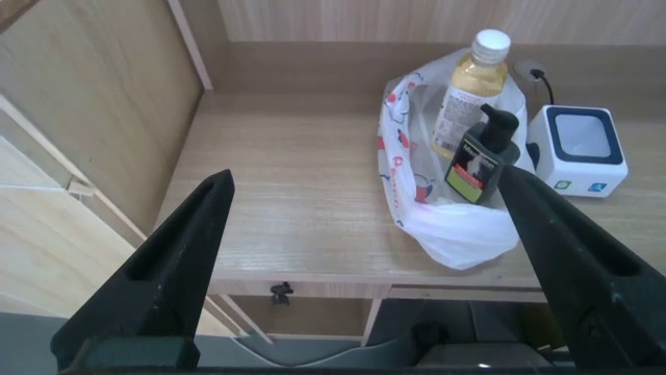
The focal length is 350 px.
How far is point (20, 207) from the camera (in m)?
0.406
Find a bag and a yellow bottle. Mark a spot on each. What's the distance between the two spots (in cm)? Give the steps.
Bag: at (465, 233), depth ≈ 37.9 cm
Yellow bottle: at (480, 73), depth ≈ 40.5 cm
Offset across the image ≈ 18.7 cm
Depth offset = 40.5 - 37.9 = 2.6 cm
Total distance = √(offset across the image² + depth offset²) = √(18.7² + 2.6²) = 18.9 cm
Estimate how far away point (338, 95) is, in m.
0.599
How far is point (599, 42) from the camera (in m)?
0.669
